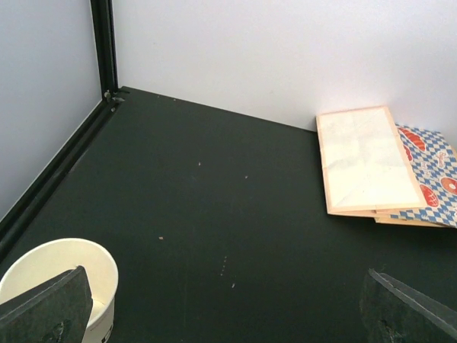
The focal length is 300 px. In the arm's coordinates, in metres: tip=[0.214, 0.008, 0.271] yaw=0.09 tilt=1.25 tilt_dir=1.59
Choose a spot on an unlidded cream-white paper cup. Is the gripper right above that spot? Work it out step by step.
Unlidded cream-white paper cup: pixel (52, 258)
Going straight down, the gripper lands: below the image
Offset right in the image: about -0.128 m
Offset up in the image: about 0.097 m
Image right, in the arm's axes = (cos(yaw), sin(yaw)) = (cos(0.09), sin(0.09)) = (0.996, 0.090)
Image up, in the arm's axes = (-sin(yaw), cos(yaw)) = (-0.090, 0.996)
Move = offset right * image right + offset up * image up = -0.128 * (0.996, 0.090) + 0.097 * (-0.090, 0.996) = (-0.136, 0.085) m
Goal = tip + move = (0.214, 0.008) + (-0.136, 0.085) = (0.078, 0.093) m
Length of the move = sqrt((-0.136)^2 + 0.085^2) = 0.160 m
Lined up (within 0.02 m)? 0.160 >= 0.02, so no
